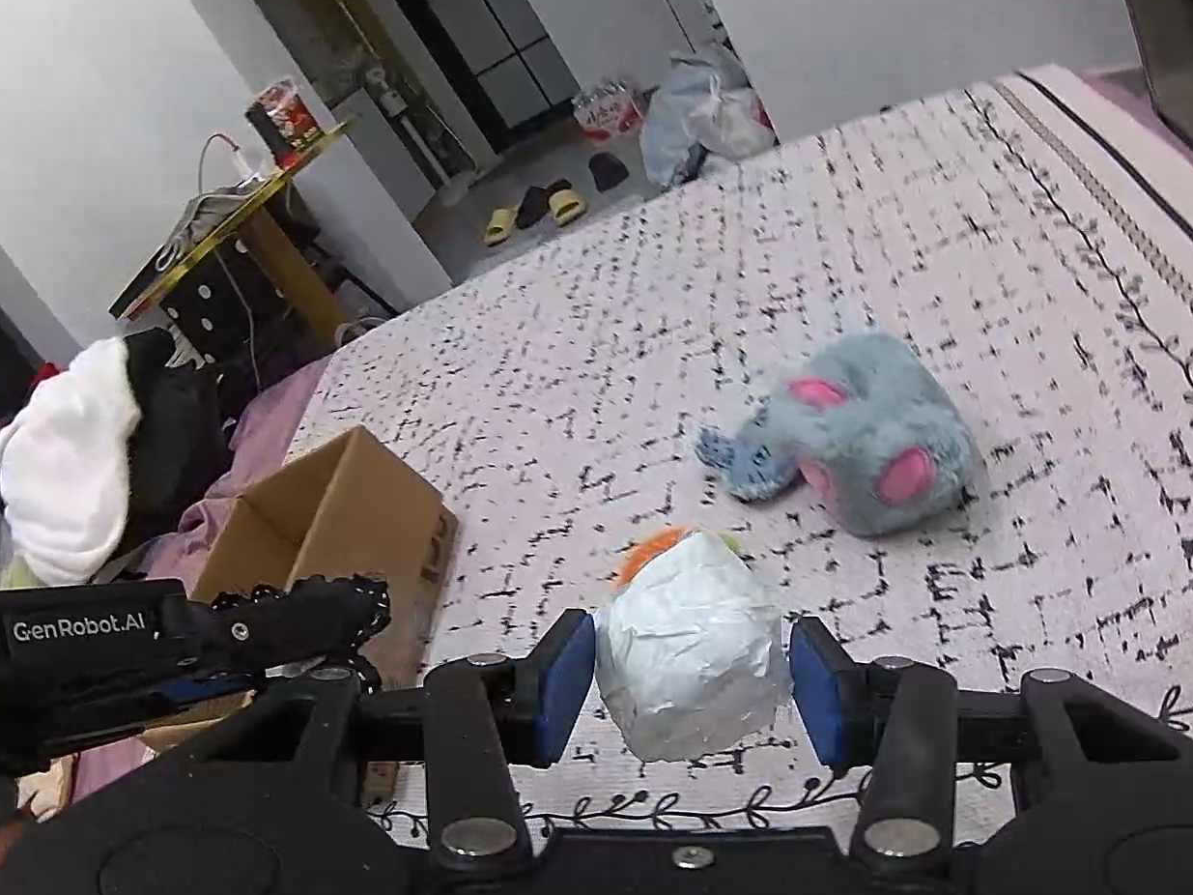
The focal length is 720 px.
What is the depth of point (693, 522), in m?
0.376
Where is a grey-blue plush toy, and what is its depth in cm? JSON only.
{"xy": [866, 426], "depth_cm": 28.6}
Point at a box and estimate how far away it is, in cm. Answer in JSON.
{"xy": [346, 509], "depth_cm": 36.6}
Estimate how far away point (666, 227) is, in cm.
66.4
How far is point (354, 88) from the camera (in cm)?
270.5
